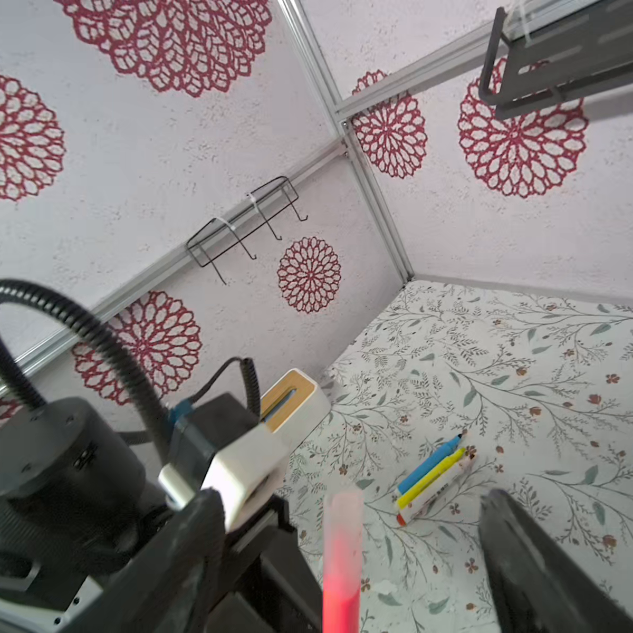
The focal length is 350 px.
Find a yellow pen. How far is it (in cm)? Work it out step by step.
Position in the image: (453, 458)
Endpoints: (398, 506), (464, 448)
Span in pixels = sqrt((464 - 398)^2 + (506 - 448)^2) = 88 px
Real span ≈ 11.7 cm
Depth = focal length * real span / span in pixels = 350 * 11.7 / 88 = 46.5 cm
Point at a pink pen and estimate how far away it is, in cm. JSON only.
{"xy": [347, 565], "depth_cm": 13.2}
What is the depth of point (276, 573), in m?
0.180
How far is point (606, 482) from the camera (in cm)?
39.6
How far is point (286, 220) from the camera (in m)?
0.787
